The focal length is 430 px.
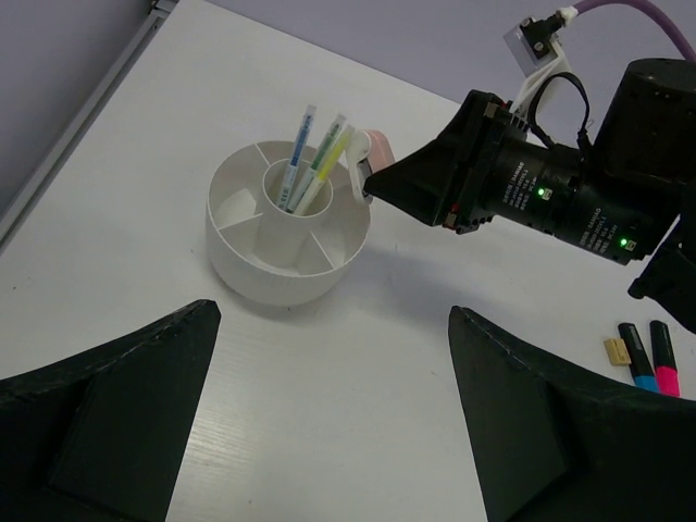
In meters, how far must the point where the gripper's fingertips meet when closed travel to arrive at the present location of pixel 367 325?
0.315

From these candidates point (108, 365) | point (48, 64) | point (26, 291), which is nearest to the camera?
point (108, 365)

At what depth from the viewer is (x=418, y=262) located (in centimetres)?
51.9

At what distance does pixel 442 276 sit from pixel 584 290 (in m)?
0.224

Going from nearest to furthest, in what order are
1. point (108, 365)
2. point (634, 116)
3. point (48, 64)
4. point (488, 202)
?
1. point (108, 365)
2. point (634, 116)
3. point (488, 202)
4. point (48, 64)

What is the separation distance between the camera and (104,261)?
0.403m

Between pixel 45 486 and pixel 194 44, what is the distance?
622 mm

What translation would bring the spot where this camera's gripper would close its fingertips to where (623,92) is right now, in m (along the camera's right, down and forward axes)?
(0.158, -0.112, 0.083)

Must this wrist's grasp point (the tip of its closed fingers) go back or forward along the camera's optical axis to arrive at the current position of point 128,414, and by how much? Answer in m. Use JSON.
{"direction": "back", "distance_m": 0.057}

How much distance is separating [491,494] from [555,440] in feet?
0.135

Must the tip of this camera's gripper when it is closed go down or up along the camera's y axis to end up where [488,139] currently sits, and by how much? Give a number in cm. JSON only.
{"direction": "up", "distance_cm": 10.3}

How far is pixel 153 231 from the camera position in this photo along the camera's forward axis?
43.3 cm

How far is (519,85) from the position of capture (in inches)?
25.84

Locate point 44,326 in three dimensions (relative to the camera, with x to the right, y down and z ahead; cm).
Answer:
(-26.1, 5.3, 36.3)

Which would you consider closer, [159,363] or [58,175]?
[159,363]

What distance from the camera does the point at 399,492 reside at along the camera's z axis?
0.392 m

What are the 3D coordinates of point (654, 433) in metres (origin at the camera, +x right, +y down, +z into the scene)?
(0.036, 0.020, 0.049)

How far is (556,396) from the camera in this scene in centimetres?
7.3

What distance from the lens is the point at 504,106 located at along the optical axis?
11.58 inches

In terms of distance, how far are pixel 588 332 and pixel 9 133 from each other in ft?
2.270

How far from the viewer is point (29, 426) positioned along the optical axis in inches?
2.52

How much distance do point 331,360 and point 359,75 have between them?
44.3 centimetres

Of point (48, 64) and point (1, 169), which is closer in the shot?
point (1, 169)

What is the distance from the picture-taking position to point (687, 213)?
0.235 metres

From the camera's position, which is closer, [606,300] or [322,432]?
[322,432]

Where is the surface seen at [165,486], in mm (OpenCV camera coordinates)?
(-48, 59, 112)

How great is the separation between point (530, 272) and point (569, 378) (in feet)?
1.736
